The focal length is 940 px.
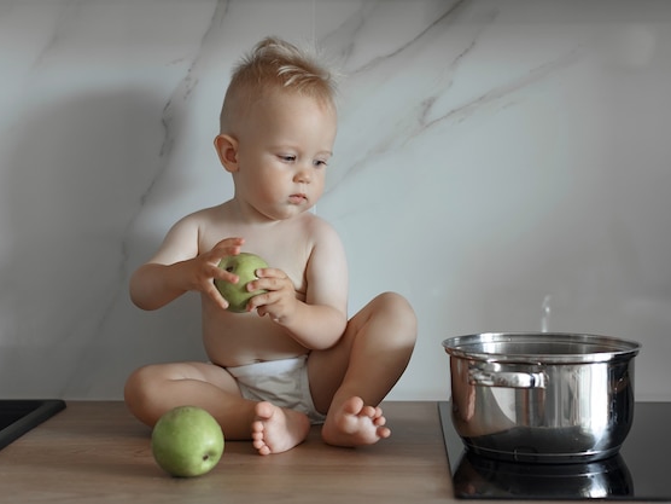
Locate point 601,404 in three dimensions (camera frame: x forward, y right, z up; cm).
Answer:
(107, 31, -18)

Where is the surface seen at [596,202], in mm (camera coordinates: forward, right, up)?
(1500, 420, 80)

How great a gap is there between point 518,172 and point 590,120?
14cm

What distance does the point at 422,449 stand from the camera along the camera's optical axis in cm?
119

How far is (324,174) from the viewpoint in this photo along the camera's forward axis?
1.38 metres

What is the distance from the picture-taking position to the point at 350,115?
152 centimetres

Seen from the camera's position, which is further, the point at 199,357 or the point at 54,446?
the point at 199,357

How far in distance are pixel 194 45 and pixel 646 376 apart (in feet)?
2.99

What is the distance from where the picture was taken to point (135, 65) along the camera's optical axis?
1545mm

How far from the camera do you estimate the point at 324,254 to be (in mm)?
1393

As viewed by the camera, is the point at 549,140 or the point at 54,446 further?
the point at 549,140

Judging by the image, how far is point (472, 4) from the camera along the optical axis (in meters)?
1.50

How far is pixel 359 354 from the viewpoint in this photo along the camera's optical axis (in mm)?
1274

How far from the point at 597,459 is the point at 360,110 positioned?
2.25 feet

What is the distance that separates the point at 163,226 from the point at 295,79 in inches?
14.9

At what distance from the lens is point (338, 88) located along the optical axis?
1.50m

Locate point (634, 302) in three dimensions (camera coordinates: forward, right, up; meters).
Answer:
(1.50, 0.48, -0.08)

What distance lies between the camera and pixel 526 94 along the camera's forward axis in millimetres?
1504

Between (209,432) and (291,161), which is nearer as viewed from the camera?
(209,432)

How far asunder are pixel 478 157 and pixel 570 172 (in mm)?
148

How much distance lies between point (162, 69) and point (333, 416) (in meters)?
0.68
